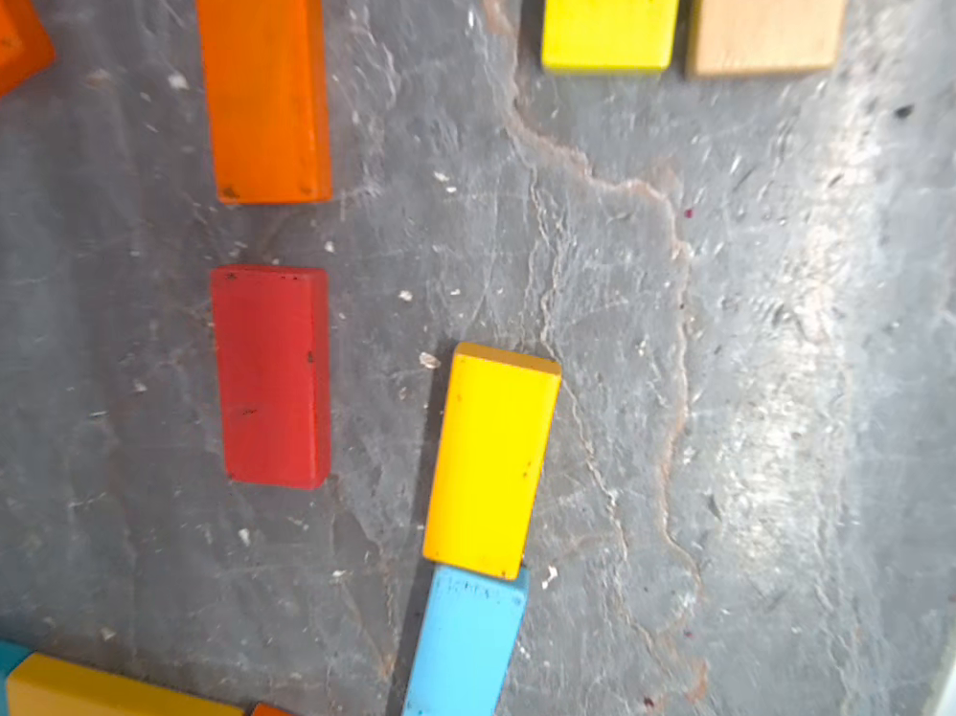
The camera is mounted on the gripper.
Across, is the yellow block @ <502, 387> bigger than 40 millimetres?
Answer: No.
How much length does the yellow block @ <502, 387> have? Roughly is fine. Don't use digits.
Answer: Sixty-one millimetres.
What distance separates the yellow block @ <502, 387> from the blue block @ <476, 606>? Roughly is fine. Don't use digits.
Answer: Sixty-five millimetres.
